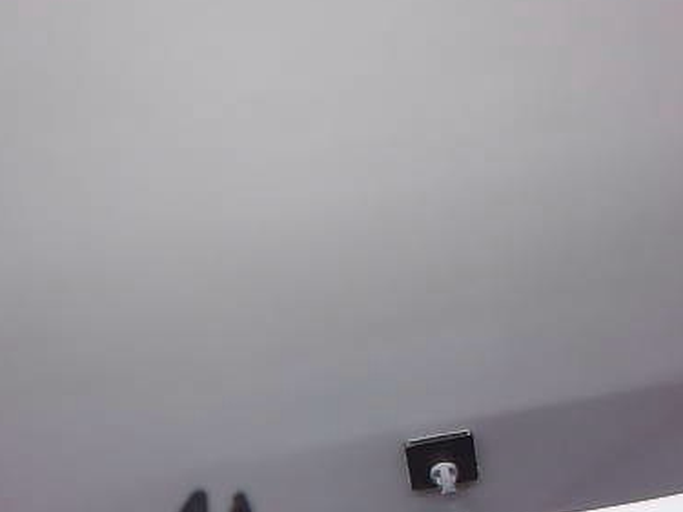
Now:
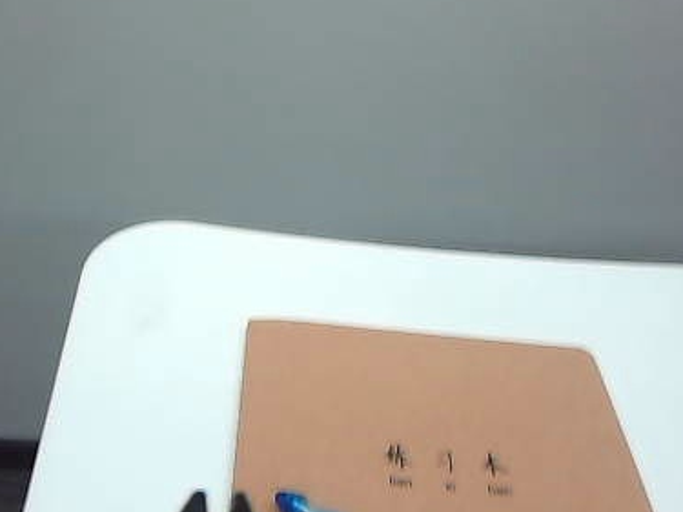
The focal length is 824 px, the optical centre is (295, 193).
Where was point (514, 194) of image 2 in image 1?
[583, 359]
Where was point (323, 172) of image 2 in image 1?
[407, 383]
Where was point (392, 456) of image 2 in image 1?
out of view
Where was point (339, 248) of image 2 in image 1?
out of view
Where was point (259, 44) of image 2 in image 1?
[324, 303]
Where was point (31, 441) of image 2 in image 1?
out of view
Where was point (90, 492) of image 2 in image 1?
out of view
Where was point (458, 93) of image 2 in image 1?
[505, 295]
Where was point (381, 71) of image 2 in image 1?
[433, 296]
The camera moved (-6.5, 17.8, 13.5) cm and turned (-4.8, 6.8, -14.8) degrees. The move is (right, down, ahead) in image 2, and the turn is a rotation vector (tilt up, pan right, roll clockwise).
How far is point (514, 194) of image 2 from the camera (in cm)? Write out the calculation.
Match in image 1: (583, 359)
Lens distortion: small
Corrected for the turn = (583, 359) rotated by (4.8, -6.8, 14.8) degrees = (434, 337)
Disparity in y = 337 - 194 = 143 px
Pixels from centre = 337 - 193 = 144 px
Depth = (focal length * move down - pixels from centre * move ahead) / disparity = (824 * 17.8 - 144 * 13.5) / 143 = (14667.2 - 1944) / 143 = 12723.2 / 143 = 89.0 cm
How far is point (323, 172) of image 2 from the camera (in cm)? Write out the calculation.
Match in image 1: (407, 383)
Lens distortion: small
Corrected for the turn = (407, 383) rotated by (4.8, -6.8, 14.8) degrees = (266, 321)
Disparity in y = 321 - 172 = 149 px
Pixels from centre = 321 - 193 = 128 px
Depth = (focal length * move down - pixels from centre * move ahead) / disparity = (824 * 17.8 - 128 * 13.5) / 149 = (14667.2 - 1728) / 149 = 12939.2 / 149 = 86.8 cm
